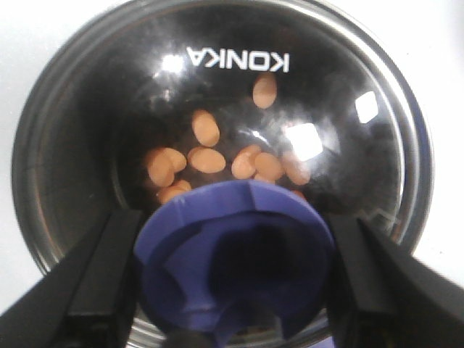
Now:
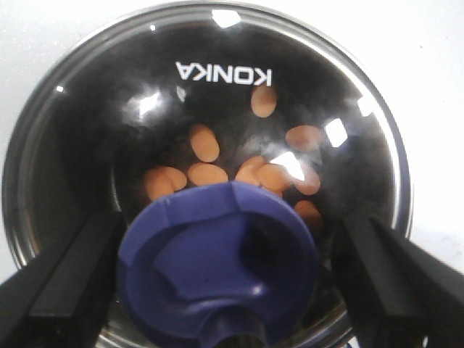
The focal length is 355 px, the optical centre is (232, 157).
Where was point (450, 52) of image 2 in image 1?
[441, 61]
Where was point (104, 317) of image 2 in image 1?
on the gripper
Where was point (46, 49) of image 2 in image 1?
[66, 24]
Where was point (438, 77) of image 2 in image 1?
[429, 83]
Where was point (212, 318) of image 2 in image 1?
on the gripper
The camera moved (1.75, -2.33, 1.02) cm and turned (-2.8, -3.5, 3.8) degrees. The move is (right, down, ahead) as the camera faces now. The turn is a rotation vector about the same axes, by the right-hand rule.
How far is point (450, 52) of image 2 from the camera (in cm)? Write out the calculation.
Same point in image 1: (441, 61)
Lens distortion: small
With the camera's turn undone = (441, 61) rotated by (2.8, 3.5, -3.8) degrees = (467, 23)
Shift in y = 23 - 52 = -29 px
Pixels from centre = 23 - 157 = -134 px
Depth = (focal length * move down - pixels from centre * move ahead) / shift = (355 * (-2.33) - (-134) * 1.02) / (-29) = (-827.15 - (-136.68)) / (-29) = -690.47 / (-29) = 23.8 cm
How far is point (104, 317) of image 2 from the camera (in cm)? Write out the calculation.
Same point in image 1: it moves with the camera, so can't triangulate
Depth ≈ 9.1 cm
